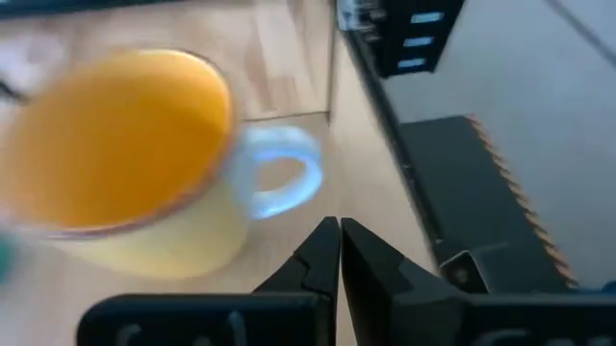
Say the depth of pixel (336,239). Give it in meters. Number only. 0.086
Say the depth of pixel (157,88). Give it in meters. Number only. 0.132
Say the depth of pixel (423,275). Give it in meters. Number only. 0.066
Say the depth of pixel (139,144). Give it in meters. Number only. 0.135
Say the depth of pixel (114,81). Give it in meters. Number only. 0.126
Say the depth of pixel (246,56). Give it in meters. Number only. 0.401
